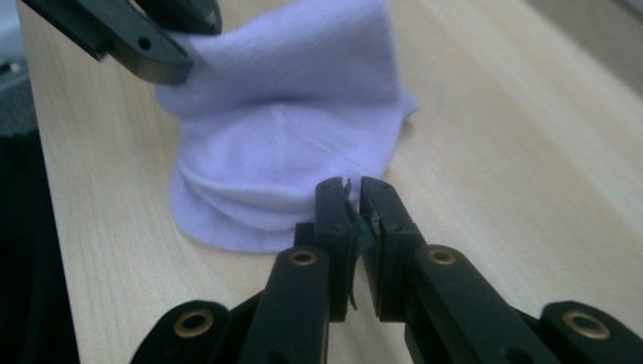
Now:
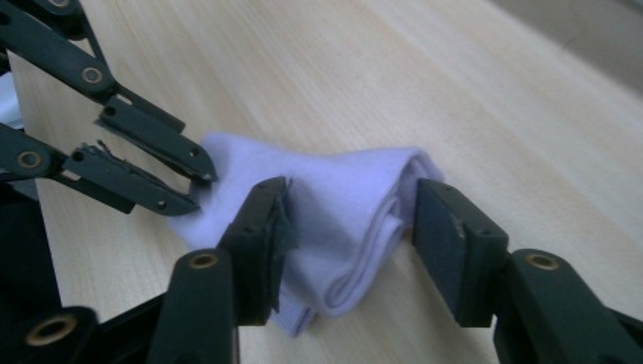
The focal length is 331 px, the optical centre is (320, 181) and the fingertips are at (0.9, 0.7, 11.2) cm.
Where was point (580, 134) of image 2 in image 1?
[586, 123]
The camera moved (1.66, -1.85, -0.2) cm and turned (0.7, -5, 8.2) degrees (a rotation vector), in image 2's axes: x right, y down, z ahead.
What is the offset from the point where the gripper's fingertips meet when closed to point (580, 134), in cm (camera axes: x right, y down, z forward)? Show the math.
In image 1: (586, 123)
Lens distortion: small
Without the rotation = (586, 123) rotated by (-0.7, 5, -8.2) degrees = (624, 81)
Parallax in y = 81 - 134 = -53 px
Pixels from centre = 81 - 181 = -100 px
Depth = (focal length * move down - pixels from centre * move ahead) / parallax = (331 * (-1.85) - (-100) * (-0.2)) / (-53) = (-612.35 - 20) / (-53) = -632.35 / (-53) = 11.9 cm
Right of the camera = (x - centre x) * depth / focal length = (580 - 320) * 11.9 / 331 = 9.3 cm
Down from the camera = (y - centre y) * depth / focal length = (134 - 181) * 11.9 / 331 = -1.7 cm
Offset = (right, down, depth) - fingertips = (9.3, -1.7, 11.9) - (0.9, 0.7, 11.2) = (8.4, -2.4, 0.7) cm
Between the fingers? no
